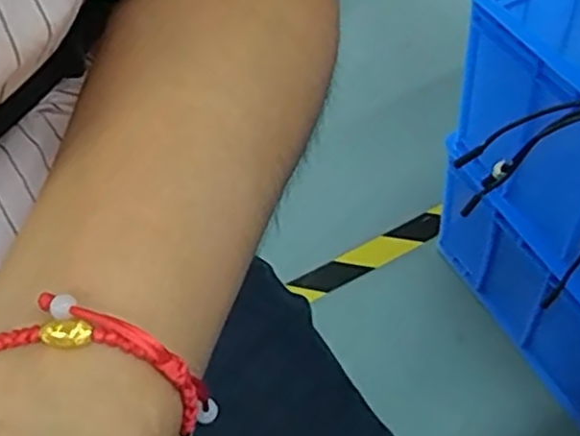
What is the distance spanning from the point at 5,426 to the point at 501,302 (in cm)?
86.5

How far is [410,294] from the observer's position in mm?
1003

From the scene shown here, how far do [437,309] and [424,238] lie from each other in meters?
0.112

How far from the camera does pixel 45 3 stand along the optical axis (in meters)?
0.189

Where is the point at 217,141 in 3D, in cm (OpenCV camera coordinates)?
(-2.1, -2.3, 21.2)

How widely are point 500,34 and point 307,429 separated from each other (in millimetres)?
462

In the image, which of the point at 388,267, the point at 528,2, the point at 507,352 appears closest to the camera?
the point at 528,2

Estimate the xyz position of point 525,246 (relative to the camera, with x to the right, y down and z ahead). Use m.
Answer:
(0.263, 0.032, 0.785)

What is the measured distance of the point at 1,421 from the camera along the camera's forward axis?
143mm

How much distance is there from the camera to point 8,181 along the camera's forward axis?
0.884 feet

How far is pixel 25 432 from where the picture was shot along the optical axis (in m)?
0.138

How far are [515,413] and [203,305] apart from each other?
0.796m

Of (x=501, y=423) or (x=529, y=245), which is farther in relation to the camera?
(x=501, y=423)

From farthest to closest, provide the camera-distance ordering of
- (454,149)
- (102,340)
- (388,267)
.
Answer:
(388,267)
(454,149)
(102,340)

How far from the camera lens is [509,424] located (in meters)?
0.877

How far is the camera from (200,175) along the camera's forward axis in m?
0.200

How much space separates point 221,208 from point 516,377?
31.69 inches

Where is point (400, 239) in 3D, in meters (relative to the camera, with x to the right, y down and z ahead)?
(0.164, 0.032, 1.044)

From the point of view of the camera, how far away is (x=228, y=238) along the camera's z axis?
0.197m

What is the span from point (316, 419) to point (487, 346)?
0.668 meters

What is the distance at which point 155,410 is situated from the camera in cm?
15.0

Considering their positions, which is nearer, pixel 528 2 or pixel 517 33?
pixel 517 33
